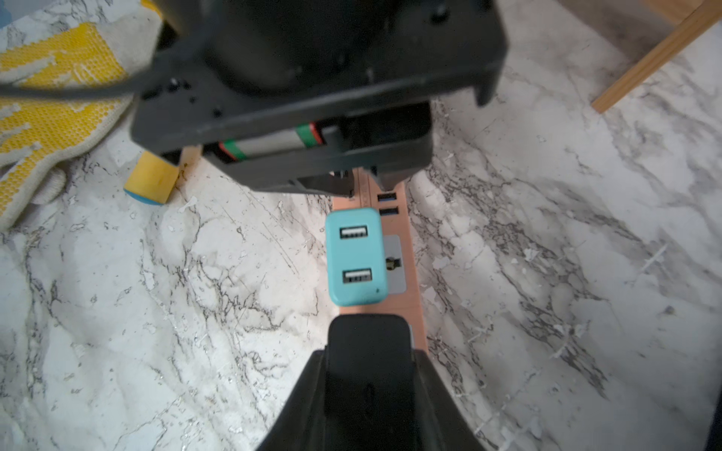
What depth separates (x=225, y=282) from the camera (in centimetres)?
18.3

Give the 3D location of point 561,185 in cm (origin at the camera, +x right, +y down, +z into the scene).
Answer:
(15.8, -2.8, 20.0)

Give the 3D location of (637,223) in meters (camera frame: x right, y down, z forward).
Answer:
(0.208, 0.000, 0.191)

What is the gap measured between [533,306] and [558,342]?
2.6 centimetres

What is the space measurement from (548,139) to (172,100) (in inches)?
9.94

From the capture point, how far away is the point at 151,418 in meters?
0.161

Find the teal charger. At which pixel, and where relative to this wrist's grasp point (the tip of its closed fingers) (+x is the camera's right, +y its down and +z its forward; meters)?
[355,256], offset (-0.004, -0.038, 0.012)

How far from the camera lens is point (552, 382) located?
0.538 feet

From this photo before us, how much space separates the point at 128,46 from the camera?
229mm

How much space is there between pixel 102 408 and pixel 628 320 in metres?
0.355

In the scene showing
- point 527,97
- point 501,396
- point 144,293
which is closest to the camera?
point 501,396

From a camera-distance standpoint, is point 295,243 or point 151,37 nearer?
point 295,243

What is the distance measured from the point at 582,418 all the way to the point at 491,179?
6.19 inches

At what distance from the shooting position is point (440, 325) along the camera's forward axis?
17.4 cm

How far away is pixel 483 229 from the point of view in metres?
0.191

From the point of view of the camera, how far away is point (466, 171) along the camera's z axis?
0.204 m

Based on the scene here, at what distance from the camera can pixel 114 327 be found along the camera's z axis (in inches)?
6.95

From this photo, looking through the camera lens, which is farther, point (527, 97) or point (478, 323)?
point (527, 97)
